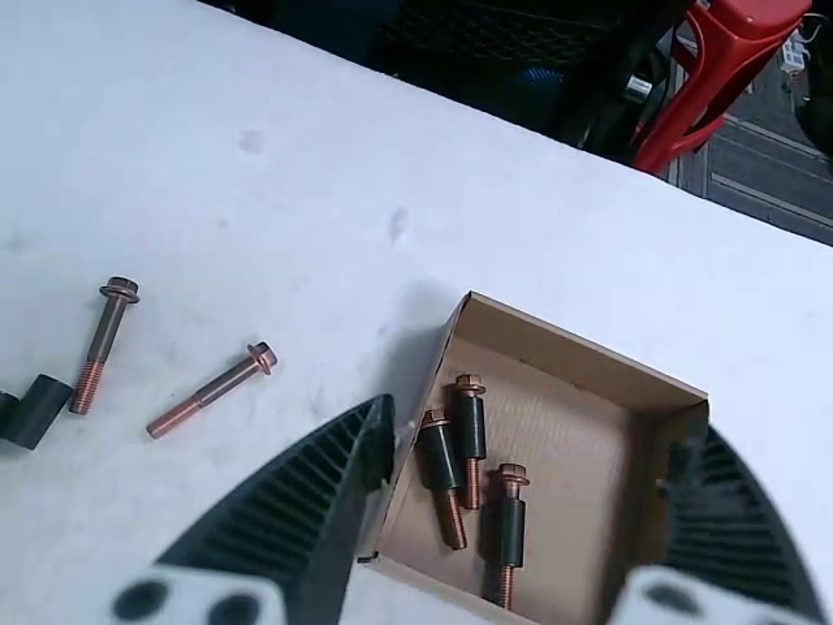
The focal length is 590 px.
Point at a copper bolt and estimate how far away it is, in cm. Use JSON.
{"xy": [120, 292], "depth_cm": 31.5}
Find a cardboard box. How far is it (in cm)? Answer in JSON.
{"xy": [579, 413], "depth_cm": 36.7}
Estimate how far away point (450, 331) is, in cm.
31.5
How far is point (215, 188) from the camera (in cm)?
36.7
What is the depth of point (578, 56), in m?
0.656
